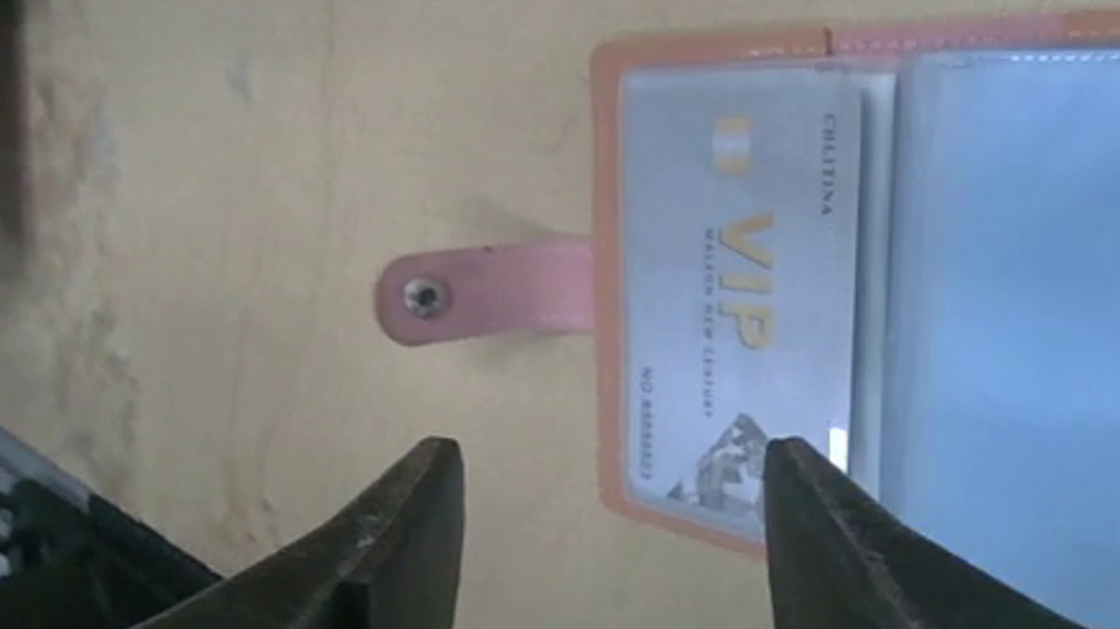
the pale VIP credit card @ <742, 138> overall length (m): 0.095
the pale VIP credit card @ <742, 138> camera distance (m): 0.219
